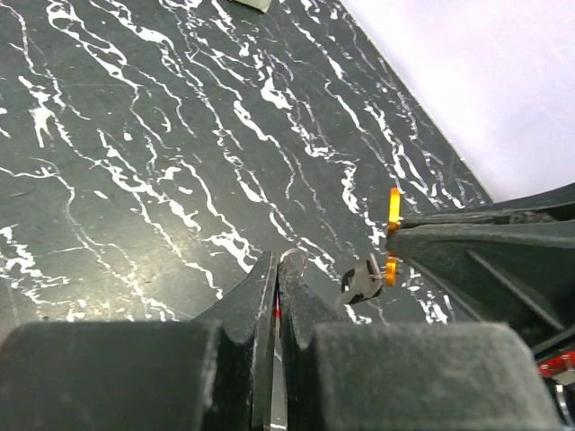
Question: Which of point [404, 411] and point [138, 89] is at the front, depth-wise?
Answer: Of the two, point [404, 411] and point [138, 89], the one nearest the camera is point [404, 411].

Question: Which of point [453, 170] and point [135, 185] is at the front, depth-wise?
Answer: Of the two, point [453, 170] and point [135, 185], the one nearest the camera is point [135, 185].

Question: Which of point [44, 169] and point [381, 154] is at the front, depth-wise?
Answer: Of the two, point [44, 169] and point [381, 154], the one nearest the camera is point [44, 169].

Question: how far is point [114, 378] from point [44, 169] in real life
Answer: Taking depth into account, point [44, 169] and point [114, 378] are 29.4 cm apart.

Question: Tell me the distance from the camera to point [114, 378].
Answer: The distance from the camera to point [114, 378] comes out to 3.1 cm.

